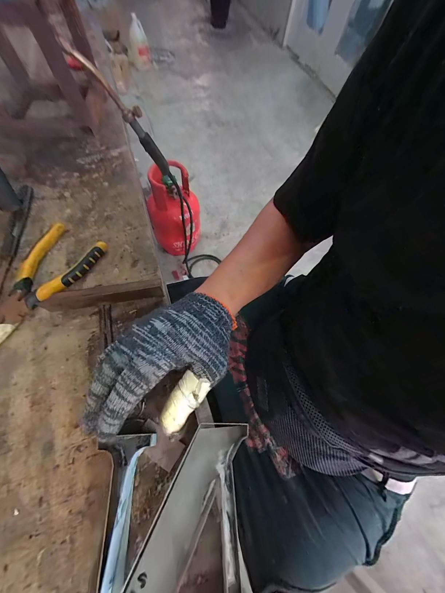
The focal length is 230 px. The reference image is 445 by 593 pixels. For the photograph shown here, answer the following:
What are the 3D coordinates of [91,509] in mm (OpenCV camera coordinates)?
(-115, 188, 200)

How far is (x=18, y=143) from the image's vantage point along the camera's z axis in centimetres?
38.6

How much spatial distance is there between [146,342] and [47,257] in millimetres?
214

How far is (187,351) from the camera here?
7.88 inches

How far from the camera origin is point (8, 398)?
232mm

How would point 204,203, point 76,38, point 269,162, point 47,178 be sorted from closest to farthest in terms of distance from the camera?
point 47,178
point 76,38
point 204,203
point 269,162

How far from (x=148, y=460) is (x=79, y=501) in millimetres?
63

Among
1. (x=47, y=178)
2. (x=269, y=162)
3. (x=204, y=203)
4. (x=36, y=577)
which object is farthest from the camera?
(x=269, y=162)

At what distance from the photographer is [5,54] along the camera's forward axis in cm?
39.1

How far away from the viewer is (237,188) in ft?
4.847

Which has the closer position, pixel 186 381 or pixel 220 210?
pixel 186 381

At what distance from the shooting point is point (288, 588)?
37.4 centimetres

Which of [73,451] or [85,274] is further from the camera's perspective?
[85,274]

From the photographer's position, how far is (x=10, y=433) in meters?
0.220

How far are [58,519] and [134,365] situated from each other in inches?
6.05

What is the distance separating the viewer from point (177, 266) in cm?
122.1

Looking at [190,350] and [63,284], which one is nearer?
[190,350]

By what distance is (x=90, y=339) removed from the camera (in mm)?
259

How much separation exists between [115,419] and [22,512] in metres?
0.130

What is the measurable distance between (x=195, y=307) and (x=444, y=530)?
1326 millimetres

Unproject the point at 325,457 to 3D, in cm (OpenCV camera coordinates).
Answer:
(14.4, 22.6, 31.9)

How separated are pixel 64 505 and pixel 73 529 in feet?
0.065

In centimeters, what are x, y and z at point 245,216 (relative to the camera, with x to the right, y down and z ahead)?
(14.6, -49.8, 141.5)
